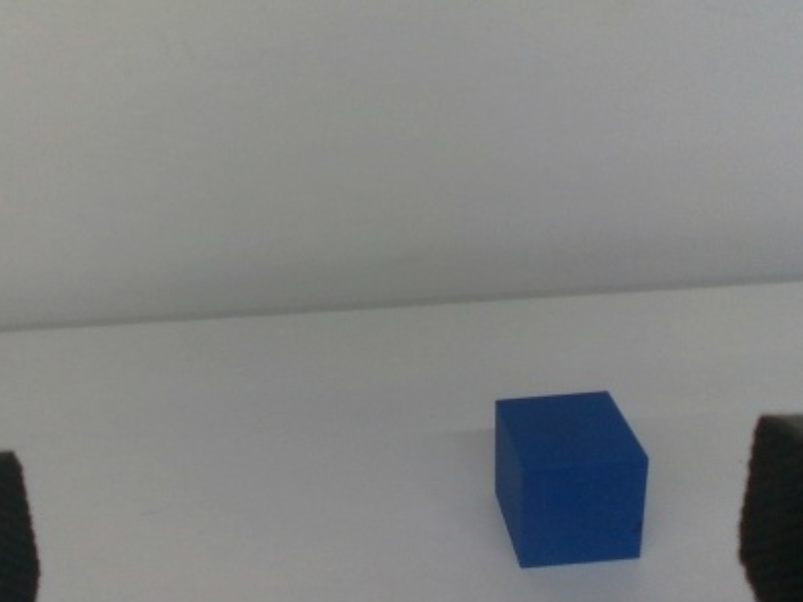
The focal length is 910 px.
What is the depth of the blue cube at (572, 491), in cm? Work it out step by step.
True span ~ 6.8 cm
Edge pixels: (565, 396), (578, 562)
Span in pixels = sqrt((578 - 565)**2 + (562 - 396)**2) = 167 px
Distance from the camera = focal length * true span / span in pixels = 910 * 6.8 / 167 = 37.1 cm
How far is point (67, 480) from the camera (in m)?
0.447
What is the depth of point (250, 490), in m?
0.432
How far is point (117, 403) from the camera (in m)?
0.507
